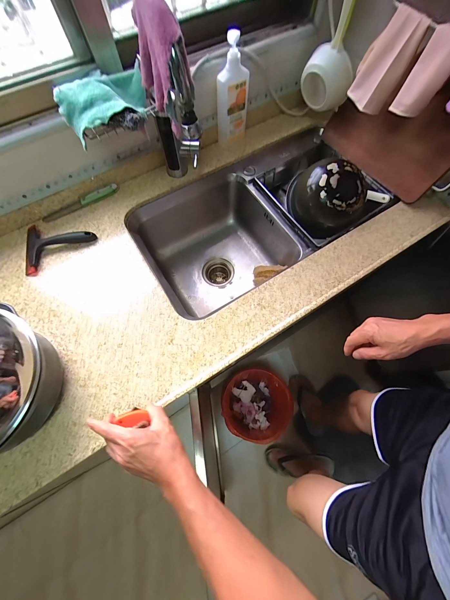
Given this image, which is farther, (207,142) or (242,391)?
(242,391)

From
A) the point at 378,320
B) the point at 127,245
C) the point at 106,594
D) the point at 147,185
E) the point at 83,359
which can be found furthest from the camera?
the point at 106,594

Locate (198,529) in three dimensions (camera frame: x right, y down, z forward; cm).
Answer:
(-3.1, 27.2, 29.1)

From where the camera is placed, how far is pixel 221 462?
115.1 centimetres

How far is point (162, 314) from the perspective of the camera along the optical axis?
554 millimetres

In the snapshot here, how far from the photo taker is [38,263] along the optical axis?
0.603 m

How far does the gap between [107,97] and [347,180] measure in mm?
546

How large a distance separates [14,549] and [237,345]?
1.351m

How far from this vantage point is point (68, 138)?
0.562 meters

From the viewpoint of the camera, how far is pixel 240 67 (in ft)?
1.942

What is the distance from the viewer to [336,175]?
0.599m

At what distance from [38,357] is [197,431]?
341 millimetres

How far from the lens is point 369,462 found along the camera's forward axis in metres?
1.017

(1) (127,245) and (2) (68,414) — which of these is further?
(1) (127,245)

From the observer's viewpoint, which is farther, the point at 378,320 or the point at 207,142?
the point at 207,142

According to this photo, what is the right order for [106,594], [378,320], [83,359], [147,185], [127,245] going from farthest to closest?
1. [106,594]
2. [147,185]
3. [127,245]
4. [83,359]
5. [378,320]

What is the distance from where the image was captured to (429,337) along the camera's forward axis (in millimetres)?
401

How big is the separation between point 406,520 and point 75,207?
97.9 centimetres

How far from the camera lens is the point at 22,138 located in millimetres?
528

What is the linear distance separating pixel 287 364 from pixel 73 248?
1.014 m

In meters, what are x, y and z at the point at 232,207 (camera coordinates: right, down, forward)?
(0.025, -0.316, 0.839)

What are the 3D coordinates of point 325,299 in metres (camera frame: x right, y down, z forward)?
(0.230, -0.001, 0.563)

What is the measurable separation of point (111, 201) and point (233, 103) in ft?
1.362
